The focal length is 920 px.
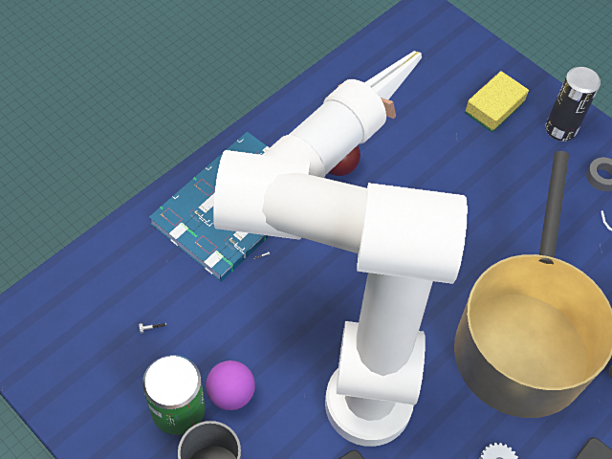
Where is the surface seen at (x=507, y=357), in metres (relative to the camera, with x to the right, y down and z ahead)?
(0.290, 0.184, 1.318)

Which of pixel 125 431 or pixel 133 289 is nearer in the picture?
pixel 125 431

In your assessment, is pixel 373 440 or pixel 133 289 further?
pixel 133 289

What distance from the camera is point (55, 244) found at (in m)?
2.185

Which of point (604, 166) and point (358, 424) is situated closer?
point (358, 424)

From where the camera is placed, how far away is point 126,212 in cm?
142.1

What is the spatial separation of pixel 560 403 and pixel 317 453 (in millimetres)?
335

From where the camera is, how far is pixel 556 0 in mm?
2667

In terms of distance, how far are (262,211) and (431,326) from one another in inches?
17.00

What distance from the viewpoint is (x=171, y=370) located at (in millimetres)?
1174

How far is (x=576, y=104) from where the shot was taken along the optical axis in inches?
56.66

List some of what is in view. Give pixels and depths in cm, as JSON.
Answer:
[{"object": "can", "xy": [174, 394], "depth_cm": 115.8}, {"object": "ball", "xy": [229, 385], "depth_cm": 121.5}, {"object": "sponge", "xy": [496, 101], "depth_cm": 152.0}]

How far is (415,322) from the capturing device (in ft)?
3.368

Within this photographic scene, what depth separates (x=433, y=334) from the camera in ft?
4.384

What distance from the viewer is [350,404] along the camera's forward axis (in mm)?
1221

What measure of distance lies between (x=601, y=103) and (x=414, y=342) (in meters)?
1.615

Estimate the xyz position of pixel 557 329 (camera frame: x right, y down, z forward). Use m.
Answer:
(0.368, 0.147, 1.344)

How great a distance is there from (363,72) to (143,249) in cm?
50.0
